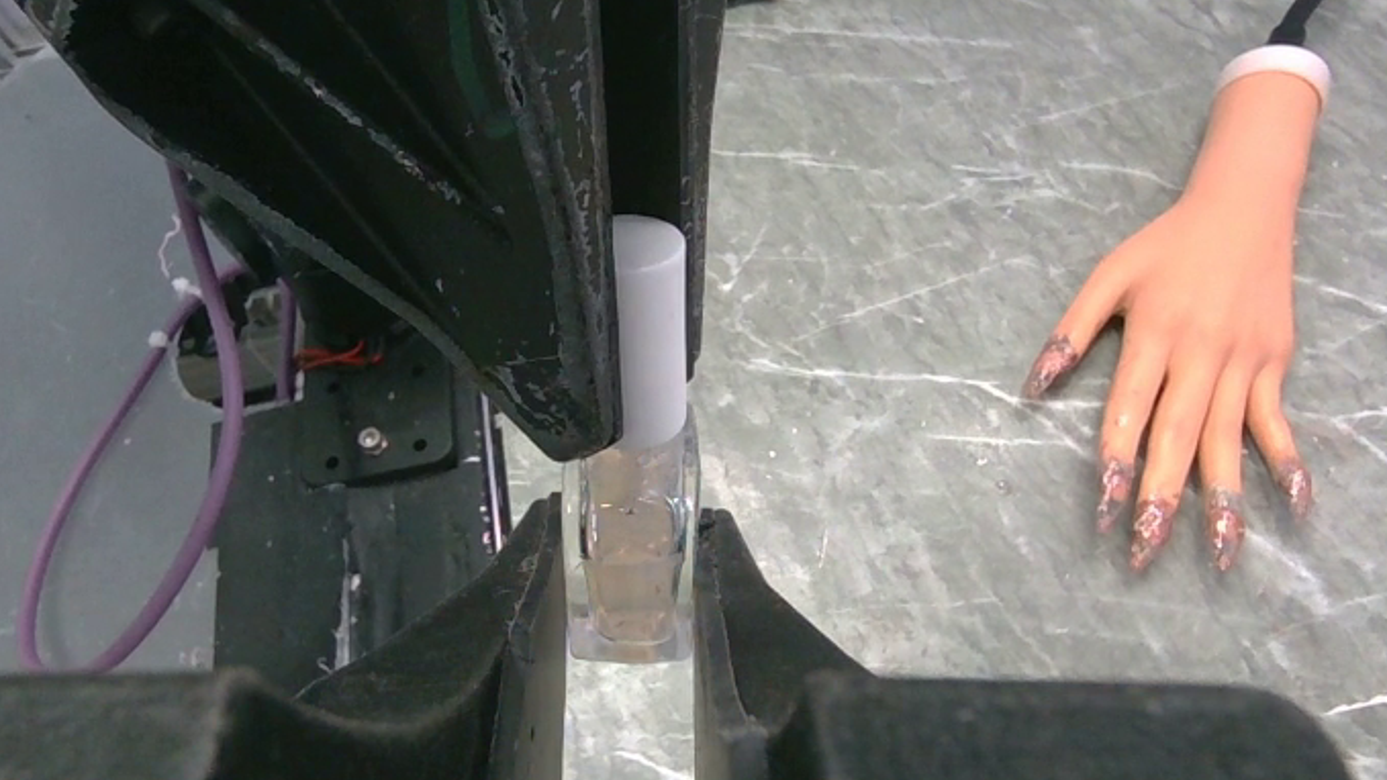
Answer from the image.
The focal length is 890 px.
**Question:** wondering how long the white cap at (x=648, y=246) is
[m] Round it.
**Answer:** I'd say 0.03 m.

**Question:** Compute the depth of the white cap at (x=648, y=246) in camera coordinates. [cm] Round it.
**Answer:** 11 cm, roughly.

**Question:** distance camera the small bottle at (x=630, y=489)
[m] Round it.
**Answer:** Roughly 0.13 m.

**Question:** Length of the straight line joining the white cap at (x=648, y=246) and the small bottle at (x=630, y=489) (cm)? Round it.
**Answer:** Estimated: 4 cm.

